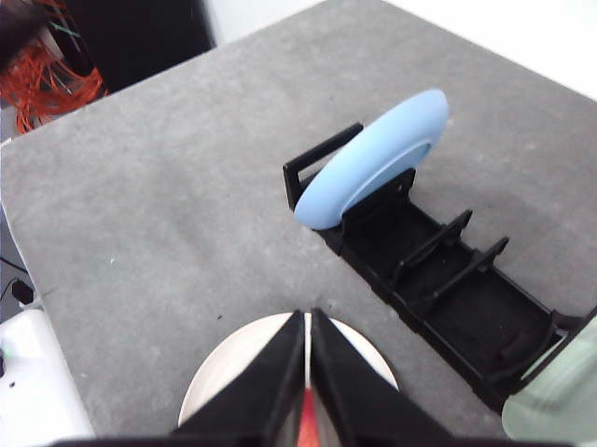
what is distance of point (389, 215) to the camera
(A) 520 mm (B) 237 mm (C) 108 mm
A

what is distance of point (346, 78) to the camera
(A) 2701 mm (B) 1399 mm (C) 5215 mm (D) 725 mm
D

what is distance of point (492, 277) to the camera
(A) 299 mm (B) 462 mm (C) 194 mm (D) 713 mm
B

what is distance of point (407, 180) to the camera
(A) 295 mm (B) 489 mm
B

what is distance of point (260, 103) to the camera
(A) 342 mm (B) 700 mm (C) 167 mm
B

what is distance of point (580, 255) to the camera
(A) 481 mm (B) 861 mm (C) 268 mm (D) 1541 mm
A

